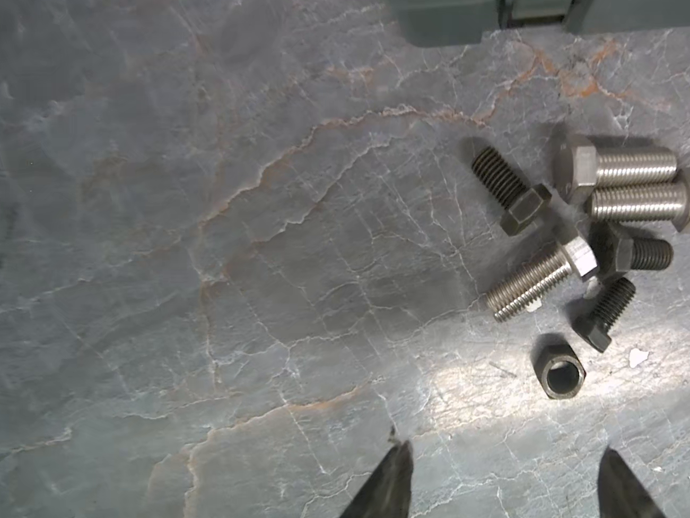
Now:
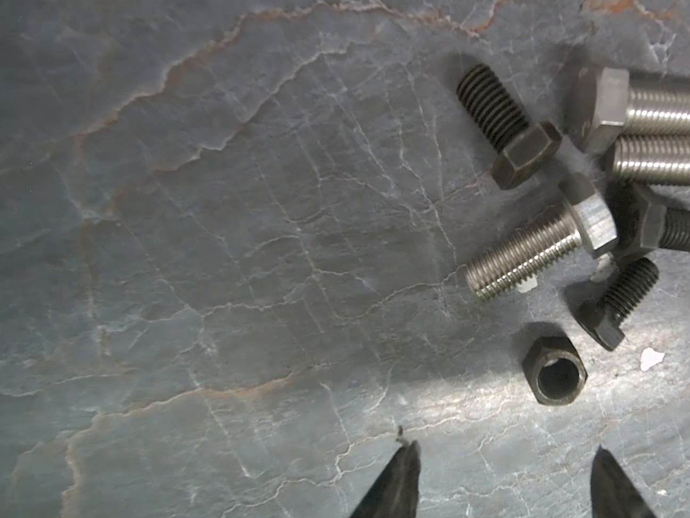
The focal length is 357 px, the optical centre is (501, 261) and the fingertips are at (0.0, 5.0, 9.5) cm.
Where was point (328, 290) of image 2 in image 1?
[381, 321]
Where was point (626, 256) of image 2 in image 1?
[607, 278]
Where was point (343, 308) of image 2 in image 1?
[393, 334]
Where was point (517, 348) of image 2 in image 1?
[529, 356]
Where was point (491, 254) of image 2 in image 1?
[504, 284]
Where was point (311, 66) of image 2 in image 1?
[364, 157]
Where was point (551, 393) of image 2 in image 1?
[558, 390]
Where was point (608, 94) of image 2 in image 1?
[581, 164]
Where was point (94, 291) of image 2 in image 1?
[210, 335]
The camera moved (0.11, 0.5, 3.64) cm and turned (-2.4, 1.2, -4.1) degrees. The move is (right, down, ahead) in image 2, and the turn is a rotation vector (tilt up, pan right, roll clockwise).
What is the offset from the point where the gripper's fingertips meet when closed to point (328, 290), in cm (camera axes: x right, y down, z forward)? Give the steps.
Match in image 1: (381, 321)
Lens distortion: small
Corrected for the turn = (381, 321) rotated by (2.4, -1.2, 4.1) degrees = (370, 297)
Parallax in x = 370 − 328 = 42 px
Pixels from centre = 370 − 501 = -131 px
Depth = (focal length × move right − pixels from centre × move ahead) ÷ parallax = (357 × 0.11 − (-131) × 3.64) ÷ 42 = (39.27 − (-476.84)) ÷ 42 = 516.11 ÷ 42 = 12.3 cm
Right of the camera = (x − centre x) × depth ÷ focal length = (328 − 501) × 12.3 ÷ 357 = -6.0 cm
Down from the camera = (y − centre y) × depth ÷ focal length = (290 − 261) × 12.3 ÷ 357 = 1.0 cm
From the fingertips = (right, down, depth) − fingertips = (-6.0, 1.0, 12.3) − (0.0, 5.0, 9.5) = (-6.0, -4.0, 2.8) cm
Is that point where the fingertips would close? no
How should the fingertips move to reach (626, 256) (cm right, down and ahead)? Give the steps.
Match in image 1: (607, 278)
Lens distortion: small
Corrected for the turn = (607, 278) rotated by (2.4, -1.2, 4.1) degrees = (598, 270)
Parallax in x = 598 − 626 = -28 px
Pixels from centre = 598 − 501 = 97 px
Depth = (focal length × move right − pixels from centre × move ahead) ÷ parallax = (357 × 0.11 − 97 × 3.64) ÷ (-28) = (39.27 − 353.08) ÷ (-28) = -313.81 ÷ (-28) = 11.2 cm
Right of the camera = (x − centre x) × depth ÷ focal length = (626 − 501) × 11.2 ÷ 357 = 3.9 cm
Down from the camera = (y − centre y) × depth ÷ focal length = (256 − 261) × 11.2 ÷ 357 = -0.2 cm
From the fingertips = (right, down, depth) − fingertips = (3.9, -0.2, 11.2) − (0.0, 5.0, 9.5) = (3.9, -5.2, 1.7) cm
Is that point where the fingertips would close? no
